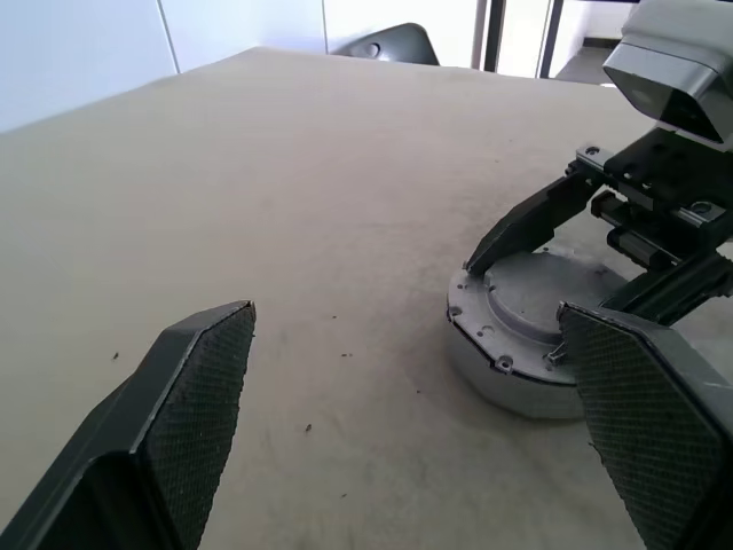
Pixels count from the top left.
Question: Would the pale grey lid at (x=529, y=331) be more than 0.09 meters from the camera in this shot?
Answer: yep

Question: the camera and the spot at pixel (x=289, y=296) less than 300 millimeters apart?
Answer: yep

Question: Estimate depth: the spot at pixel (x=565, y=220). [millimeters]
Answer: 215 millimeters

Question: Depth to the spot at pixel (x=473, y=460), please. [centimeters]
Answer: 16.8 centimeters

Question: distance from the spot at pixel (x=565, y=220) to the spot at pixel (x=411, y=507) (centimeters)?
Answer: 14.7 centimeters

